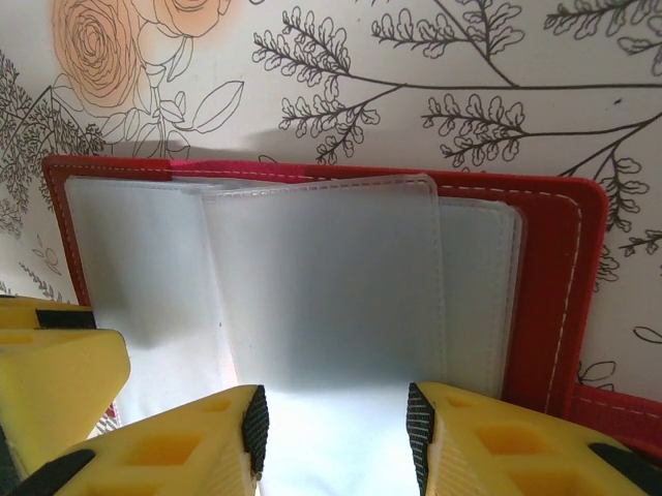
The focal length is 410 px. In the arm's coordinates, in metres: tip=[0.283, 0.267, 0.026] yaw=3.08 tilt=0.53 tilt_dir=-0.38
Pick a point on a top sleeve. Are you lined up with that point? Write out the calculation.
Top sleeve: pixel (331, 279)
Where the gripper would land: (349, 389)
Gap right in the image ≈ -0.004 m
Gap up in the image ≈ 0.029 m
Image right, in the arm's axes = (cos(yaw), sin(yaw)) = (cos(3.08), sin(3.08)) = (-0.998, 0.062)
Image up, in the arm's axes = (-sin(yaw), cos(yaw)) = (-0.062, -0.998)
Move = gap right * image right + gap up * image up = -0.004 * (-0.998, 0.062) + 0.029 * (-0.062, -0.998) = (0.002, -0.029) m
Target = tip + move = (0.283, 0.267) + (0.002, -0.029) = (0.285, 0.238) m
Distance to move = sqrt(0.002^2 + (-0.029)^2) = 0.029 m
Lined up (within 0.02 m)? 0.029 >= 0.02, so no
